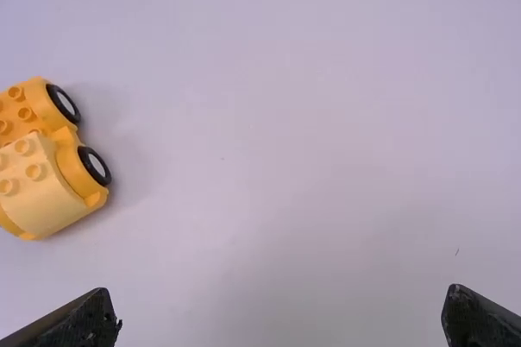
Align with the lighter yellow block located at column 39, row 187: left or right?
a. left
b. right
a
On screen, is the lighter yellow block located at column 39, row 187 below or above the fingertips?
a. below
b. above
b
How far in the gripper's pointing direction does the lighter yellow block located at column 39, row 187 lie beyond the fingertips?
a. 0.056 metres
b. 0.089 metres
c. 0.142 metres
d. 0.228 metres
b
